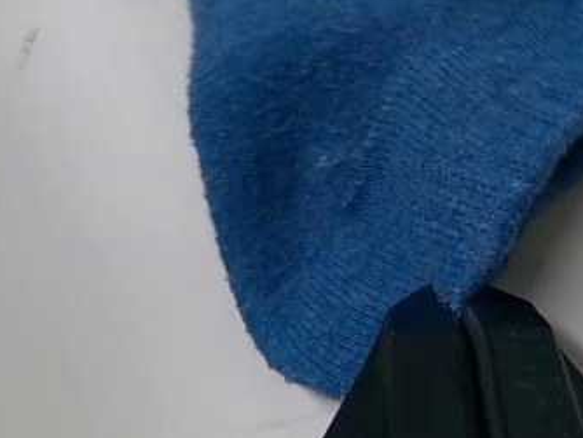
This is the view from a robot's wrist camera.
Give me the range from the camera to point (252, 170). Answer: 11.8 cm
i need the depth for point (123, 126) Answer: 16.3 cm
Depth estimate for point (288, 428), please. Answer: 10.9 cm
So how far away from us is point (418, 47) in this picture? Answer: 10.8 cm
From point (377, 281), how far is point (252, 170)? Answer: 3.0 cm
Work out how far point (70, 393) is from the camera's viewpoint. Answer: 13.8 cm
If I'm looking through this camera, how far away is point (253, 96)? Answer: 11.6 cm
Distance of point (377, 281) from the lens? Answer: 10.2 cm
